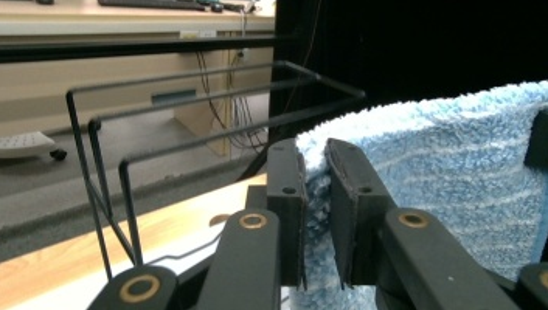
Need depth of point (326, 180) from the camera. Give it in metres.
About 0.097 metres from the camera.
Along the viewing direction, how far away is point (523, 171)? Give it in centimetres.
Approximately 13.5 centimetres.
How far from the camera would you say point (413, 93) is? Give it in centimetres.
The camera is 131.2 centimetres from point (413, 93).
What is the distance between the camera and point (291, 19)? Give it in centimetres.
Depth: 140.8 centimetres.
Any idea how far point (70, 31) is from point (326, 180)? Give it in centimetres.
Around 130.5 centimetres, point to point.
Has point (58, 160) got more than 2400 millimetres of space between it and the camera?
No.
